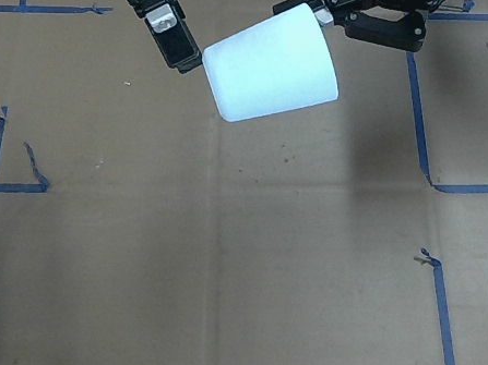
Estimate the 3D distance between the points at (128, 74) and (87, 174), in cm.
13.5
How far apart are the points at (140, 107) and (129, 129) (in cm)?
3.2
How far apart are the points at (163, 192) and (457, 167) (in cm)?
33.9
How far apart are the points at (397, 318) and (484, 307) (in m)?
0.092
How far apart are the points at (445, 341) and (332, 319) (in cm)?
11.8
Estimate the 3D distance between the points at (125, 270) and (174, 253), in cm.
5.4
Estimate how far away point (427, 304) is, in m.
0.799
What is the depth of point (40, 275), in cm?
79.8
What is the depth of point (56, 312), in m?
0.776
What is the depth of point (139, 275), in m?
0.800
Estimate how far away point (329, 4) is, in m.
0.561
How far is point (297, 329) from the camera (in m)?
0.778
